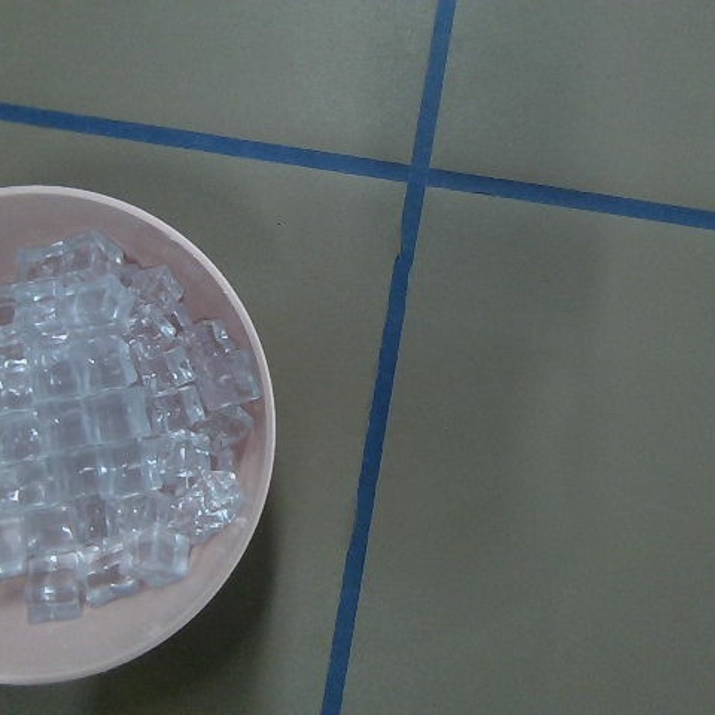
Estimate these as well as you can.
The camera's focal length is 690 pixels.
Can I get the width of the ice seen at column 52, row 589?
0.025 m.
